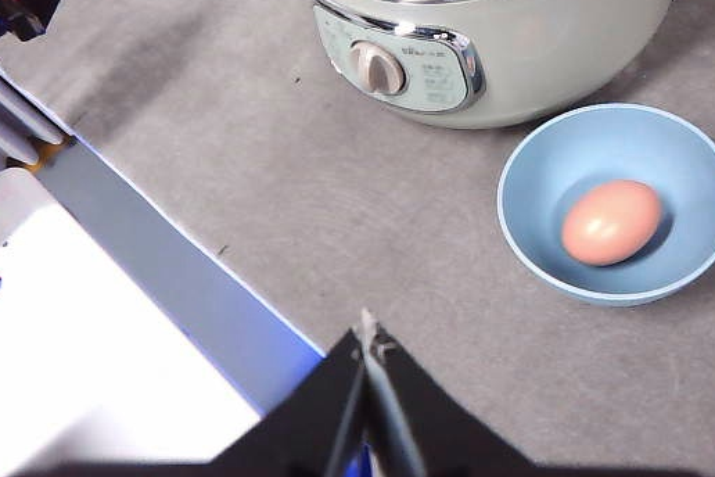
(1) Width across the egg, please. Use inches.
Solution: Roughly 2 in
(2) What depth would a depth sensor at the camera report for the egg? Use inches.
Solution: Roughly 14 in
